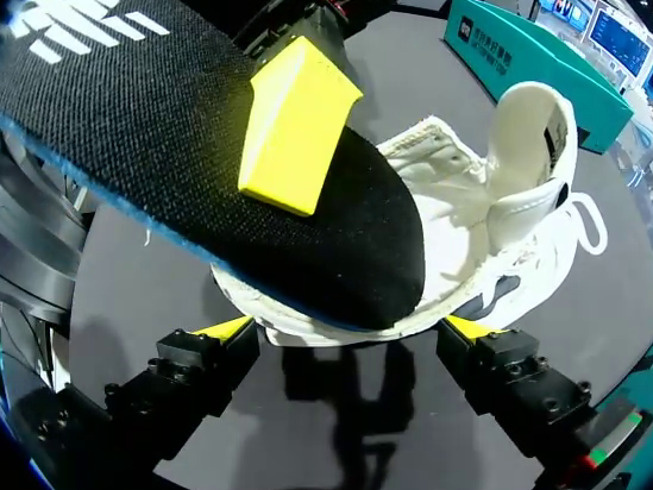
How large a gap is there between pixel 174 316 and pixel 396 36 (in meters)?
0.648

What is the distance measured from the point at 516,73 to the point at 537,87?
312 mm

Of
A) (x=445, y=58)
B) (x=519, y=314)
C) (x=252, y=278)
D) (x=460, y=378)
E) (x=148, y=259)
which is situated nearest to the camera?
(x=252, y=278)

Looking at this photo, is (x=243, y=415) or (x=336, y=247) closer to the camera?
(x=336, y=247)

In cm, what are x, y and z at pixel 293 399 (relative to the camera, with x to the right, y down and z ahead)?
(-2.7, 11.6, 16.3)

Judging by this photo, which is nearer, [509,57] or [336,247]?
[336,247]

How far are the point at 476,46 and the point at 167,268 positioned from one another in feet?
1.919

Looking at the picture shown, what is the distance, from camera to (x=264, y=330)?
0.186m

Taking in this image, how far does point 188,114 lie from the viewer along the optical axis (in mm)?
43

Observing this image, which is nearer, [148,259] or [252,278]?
[252,278]

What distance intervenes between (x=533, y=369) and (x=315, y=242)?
0.081 m

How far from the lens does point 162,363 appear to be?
62 millimetres

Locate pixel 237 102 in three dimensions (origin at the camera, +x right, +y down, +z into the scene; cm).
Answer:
(-2.3, -3.4, 5.2)

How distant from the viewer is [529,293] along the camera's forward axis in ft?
0.442

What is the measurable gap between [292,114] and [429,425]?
0.695 feet

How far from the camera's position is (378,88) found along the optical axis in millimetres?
307

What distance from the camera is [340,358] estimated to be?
6.88 inches

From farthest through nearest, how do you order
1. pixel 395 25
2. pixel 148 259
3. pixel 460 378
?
1. pixel 395 25
2. pixel 148 259
3. pixel 460 378

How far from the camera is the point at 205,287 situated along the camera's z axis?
0.665ft

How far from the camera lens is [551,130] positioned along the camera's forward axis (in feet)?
0.209

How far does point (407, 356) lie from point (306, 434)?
9.9cm

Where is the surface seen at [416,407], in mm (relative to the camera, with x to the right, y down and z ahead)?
(65, 125, 154)

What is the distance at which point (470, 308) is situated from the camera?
11.8 centimetres
